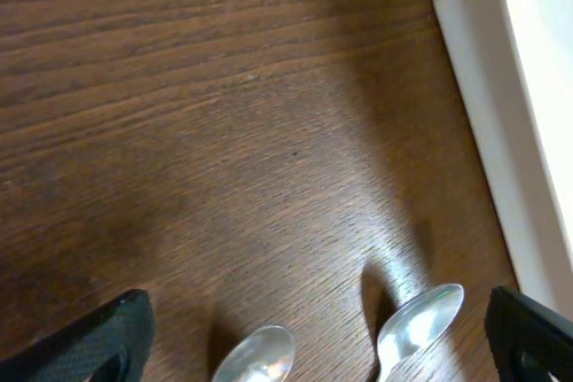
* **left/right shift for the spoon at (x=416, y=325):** right 0.04 m
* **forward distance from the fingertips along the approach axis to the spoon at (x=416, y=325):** 0.03 m
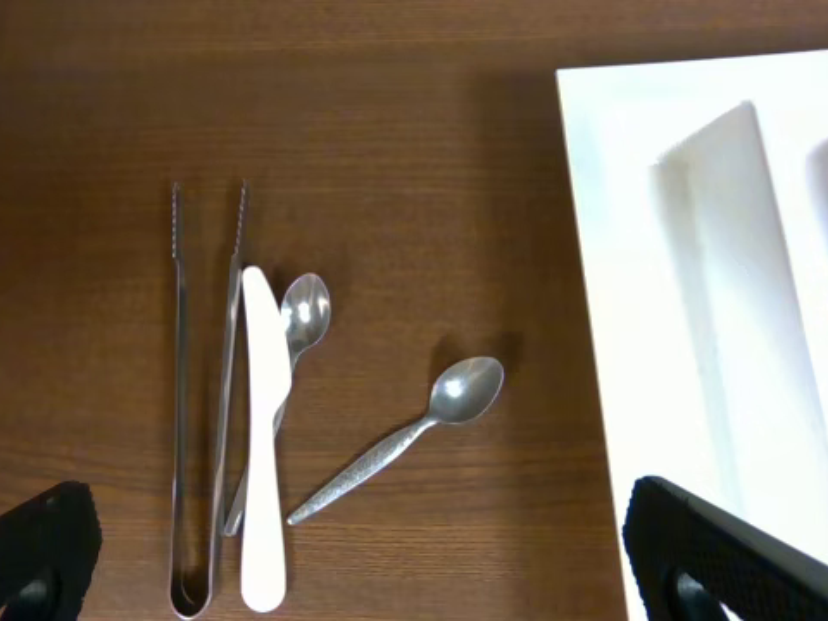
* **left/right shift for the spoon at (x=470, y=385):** right 0.05 m
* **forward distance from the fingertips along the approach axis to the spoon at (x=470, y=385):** 0.16 m
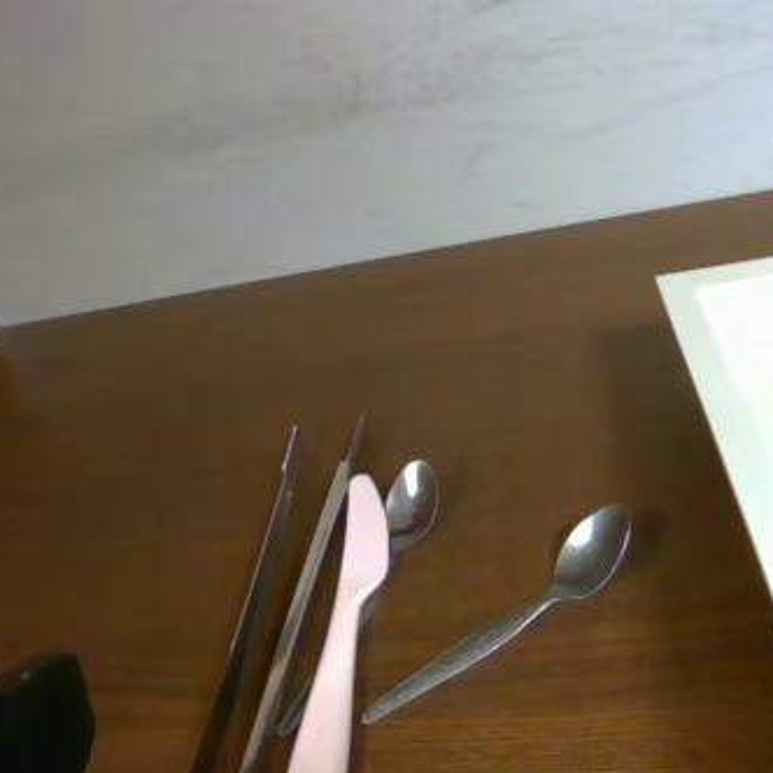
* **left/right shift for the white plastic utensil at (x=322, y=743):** left 0.05 m
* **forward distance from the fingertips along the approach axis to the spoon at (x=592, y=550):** 0.18 m
